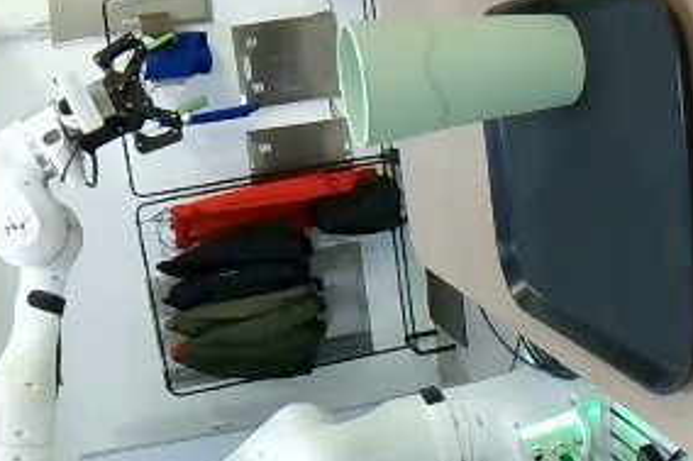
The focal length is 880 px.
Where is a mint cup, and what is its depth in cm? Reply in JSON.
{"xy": [413, 74], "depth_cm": 54.2}
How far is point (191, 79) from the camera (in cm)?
406.9
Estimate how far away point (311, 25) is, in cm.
414.8
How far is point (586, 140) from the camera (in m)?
0.606
